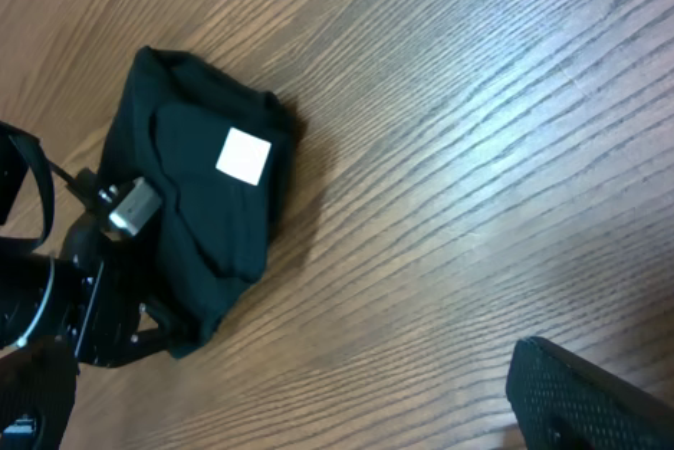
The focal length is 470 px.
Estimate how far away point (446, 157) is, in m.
0.280
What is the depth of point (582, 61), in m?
0.240
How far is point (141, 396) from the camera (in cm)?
44.7
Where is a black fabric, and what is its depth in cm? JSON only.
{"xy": [199, 253], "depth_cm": 35.2}
